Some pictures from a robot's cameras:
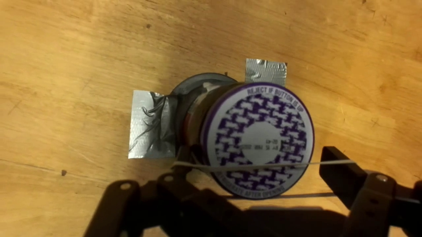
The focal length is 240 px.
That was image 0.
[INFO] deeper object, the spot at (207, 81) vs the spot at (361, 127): the spot at (361, 127)
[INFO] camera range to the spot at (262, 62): 0.27 m
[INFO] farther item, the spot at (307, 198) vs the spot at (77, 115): the spot at (307, 198)
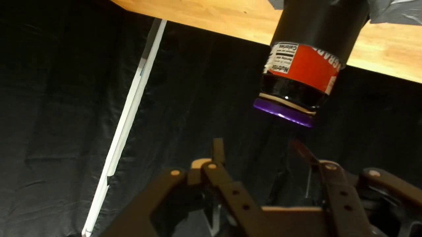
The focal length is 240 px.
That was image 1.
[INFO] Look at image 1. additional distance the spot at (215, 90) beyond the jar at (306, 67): 0.64 m
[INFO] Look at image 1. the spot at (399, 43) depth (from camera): 0.31 m
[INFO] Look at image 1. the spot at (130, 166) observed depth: 1.03 m
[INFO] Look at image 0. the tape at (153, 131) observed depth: 0.26 m
